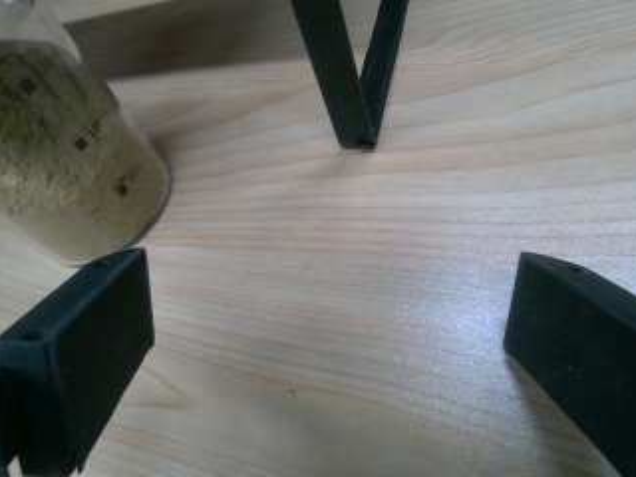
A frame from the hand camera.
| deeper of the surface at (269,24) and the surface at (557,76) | surface at (269,24) |
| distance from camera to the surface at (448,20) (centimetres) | 16 |
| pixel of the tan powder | (56,167) |
